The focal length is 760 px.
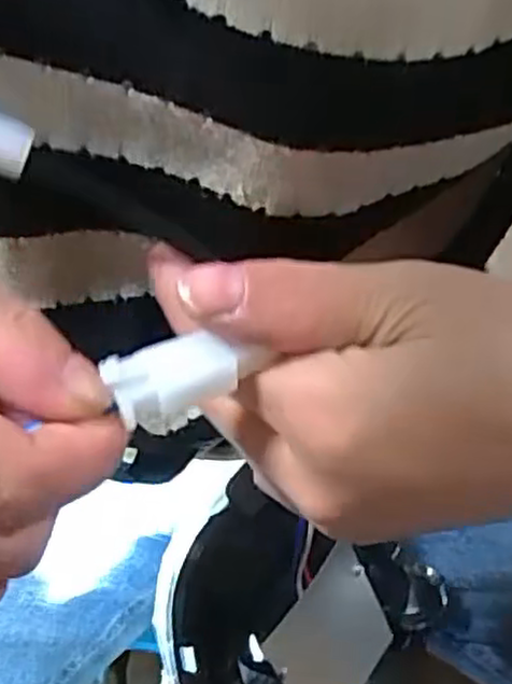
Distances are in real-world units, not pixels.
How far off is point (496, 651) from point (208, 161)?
0.913ft

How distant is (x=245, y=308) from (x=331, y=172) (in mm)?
72

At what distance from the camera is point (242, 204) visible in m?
0.222

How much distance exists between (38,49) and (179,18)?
36 millimetres

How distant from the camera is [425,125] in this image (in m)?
0.212

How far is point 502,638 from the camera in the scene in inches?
13.98

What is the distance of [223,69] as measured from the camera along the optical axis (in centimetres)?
19.4

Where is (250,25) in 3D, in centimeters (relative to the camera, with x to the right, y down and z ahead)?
(-0.2, -6.8, 18.3)

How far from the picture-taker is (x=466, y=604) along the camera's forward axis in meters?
0.369

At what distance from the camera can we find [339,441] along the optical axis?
156mm

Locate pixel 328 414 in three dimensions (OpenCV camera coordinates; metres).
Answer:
(0.015, 0.016, 0.157)

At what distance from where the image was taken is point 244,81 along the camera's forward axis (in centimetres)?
19.4

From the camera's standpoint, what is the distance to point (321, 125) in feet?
0.652

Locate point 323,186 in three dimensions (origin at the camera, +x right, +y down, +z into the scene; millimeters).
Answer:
(18, -40, 216)

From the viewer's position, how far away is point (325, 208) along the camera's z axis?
224mm

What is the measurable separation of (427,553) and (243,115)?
10.15 inches
